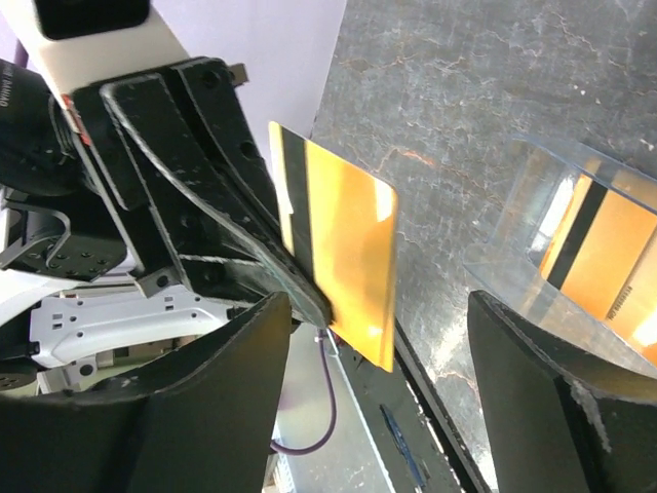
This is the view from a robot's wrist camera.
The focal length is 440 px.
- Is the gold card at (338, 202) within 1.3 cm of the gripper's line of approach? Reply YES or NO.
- NO.
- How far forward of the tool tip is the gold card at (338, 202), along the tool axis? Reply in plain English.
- It's 1.8 cm.
